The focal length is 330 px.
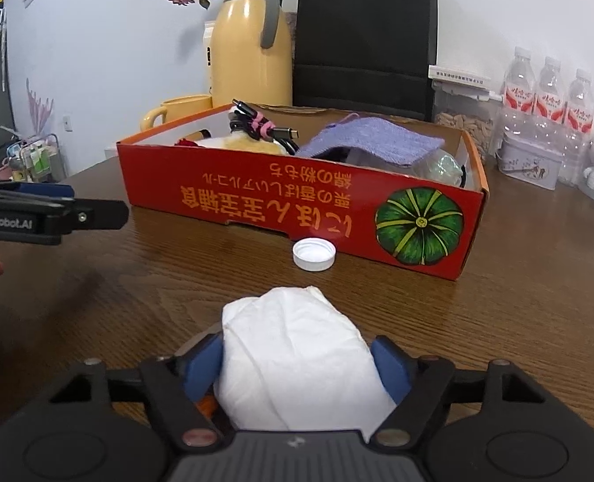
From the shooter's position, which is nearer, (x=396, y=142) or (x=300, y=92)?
(x=396, y=142)

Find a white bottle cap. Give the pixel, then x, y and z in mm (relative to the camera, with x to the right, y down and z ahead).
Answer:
(314,255), at (12, 10, 228)

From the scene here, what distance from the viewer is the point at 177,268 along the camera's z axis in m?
0.229

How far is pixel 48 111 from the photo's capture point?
52.72 inches

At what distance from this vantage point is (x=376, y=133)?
27.8 centimetres

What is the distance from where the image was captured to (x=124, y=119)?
41.70 inches

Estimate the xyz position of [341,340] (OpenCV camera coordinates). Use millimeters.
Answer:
(19, 43, 137)

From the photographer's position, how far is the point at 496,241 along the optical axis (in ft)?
0.885

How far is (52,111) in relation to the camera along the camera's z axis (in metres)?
1.316

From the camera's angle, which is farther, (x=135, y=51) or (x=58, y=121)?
(x=58, y=121)

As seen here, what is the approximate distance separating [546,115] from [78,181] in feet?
2.567

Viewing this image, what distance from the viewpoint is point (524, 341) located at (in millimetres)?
166

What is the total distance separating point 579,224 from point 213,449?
1.572 ft

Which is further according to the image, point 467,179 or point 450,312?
point 467,179

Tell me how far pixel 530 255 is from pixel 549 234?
0.260 feet

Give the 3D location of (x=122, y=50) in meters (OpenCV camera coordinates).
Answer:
(-0.612, -0.688, 0.905)

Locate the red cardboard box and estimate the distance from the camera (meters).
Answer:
[297, 205], 0.239 meters

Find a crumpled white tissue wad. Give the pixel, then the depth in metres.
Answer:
(288, 320), 0.148 metres

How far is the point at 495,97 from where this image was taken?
1.308 ft

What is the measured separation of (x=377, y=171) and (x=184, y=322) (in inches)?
5.88
